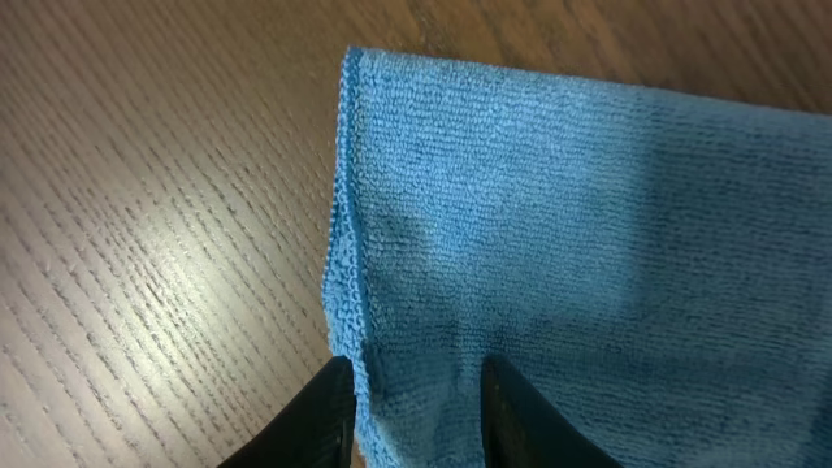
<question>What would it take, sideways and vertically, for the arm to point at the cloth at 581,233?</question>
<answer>Right: 4.6 cm, then up: 2.3 cm.</answer>
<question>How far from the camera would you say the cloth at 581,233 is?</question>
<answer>Roughly 11.4 cm.</answer>
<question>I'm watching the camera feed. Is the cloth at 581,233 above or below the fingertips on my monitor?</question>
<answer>Above.</answer>
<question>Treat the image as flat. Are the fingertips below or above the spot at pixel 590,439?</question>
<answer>Above.</answer>
